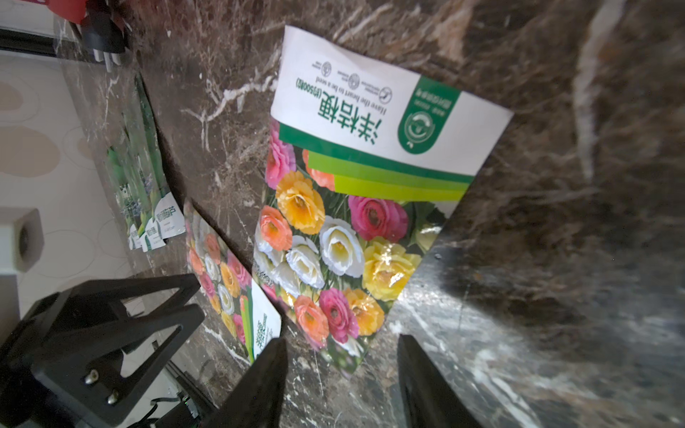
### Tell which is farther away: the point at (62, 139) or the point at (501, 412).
point at (62, 139)

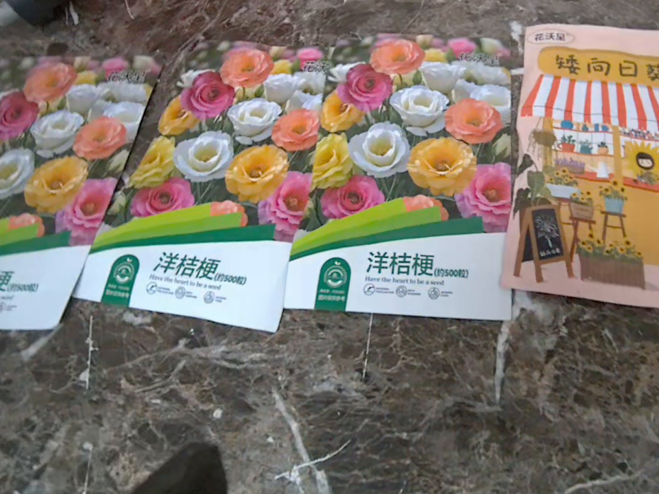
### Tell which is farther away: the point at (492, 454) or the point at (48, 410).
point at (48, 410)

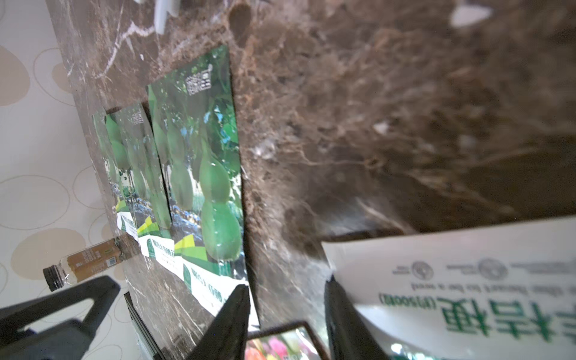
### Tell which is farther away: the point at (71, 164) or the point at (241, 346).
point at (71, 164)

